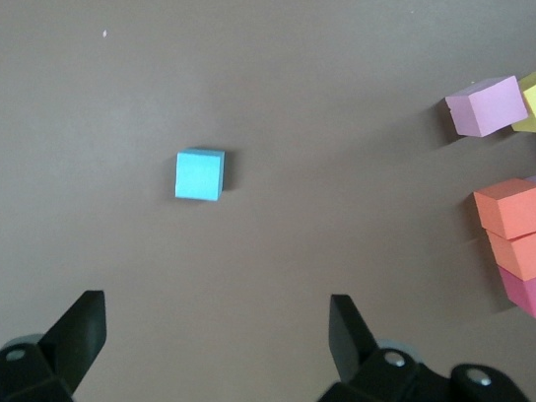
Toward which side of the frame must the pink block at (490, 105) be moved to get to the light blue block at (198, 166)? Say left or right.
Answer:
left
I'm curious, is the light blue block at (198, 166) wider than 1.8 in?
Answer:
Yes
So if the orange cube at (511, 205) were to go to where the pink block at (490, 105) is, what's that move in the camera's left/right, up/down and forward/back? Give it in inches. Count right and up and forward as positive.
Answer:
-1.7, 5.2, -0.8
On the screen, which way vertically is the light blue block at (198, 166) from the pink block at (490, 105)? Up or down?
Answer:
down
